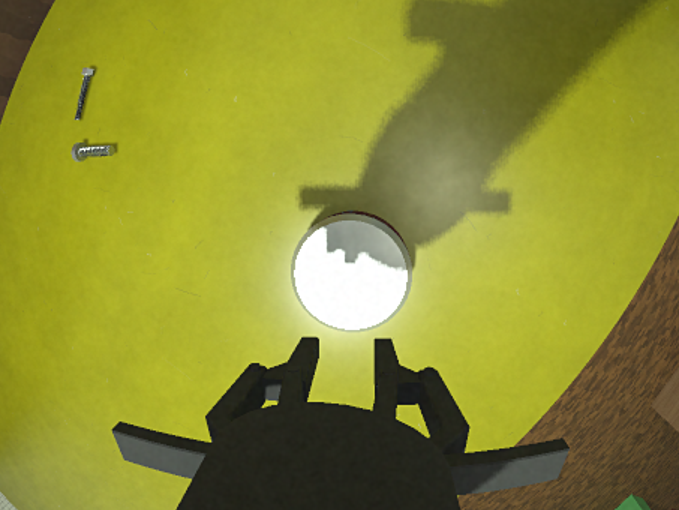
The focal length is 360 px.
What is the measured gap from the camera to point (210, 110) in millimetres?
270

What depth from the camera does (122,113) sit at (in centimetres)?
28.0

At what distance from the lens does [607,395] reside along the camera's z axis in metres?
1.051

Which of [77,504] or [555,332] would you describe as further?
[77,504]

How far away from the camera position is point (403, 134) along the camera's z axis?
0.840 feet

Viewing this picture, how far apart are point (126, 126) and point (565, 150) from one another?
38.3 cm

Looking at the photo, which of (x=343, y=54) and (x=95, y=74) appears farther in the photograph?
(x=95, y=74)

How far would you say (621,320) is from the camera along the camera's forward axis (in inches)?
39.09

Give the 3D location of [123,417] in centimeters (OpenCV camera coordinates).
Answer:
(-25.7, 19.6, 35.1)

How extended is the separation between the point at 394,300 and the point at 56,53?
1.454 feet

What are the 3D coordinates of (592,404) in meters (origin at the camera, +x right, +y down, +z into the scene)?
(0.946, 0.590, 1.065)

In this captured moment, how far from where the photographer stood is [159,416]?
0.341 meters

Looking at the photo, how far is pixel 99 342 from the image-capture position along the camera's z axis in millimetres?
333

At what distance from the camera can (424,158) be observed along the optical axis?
0.258 metres

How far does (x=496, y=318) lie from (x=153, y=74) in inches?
14.41

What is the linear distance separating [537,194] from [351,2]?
21.3 cm

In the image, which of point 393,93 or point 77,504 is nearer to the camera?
point 393,93
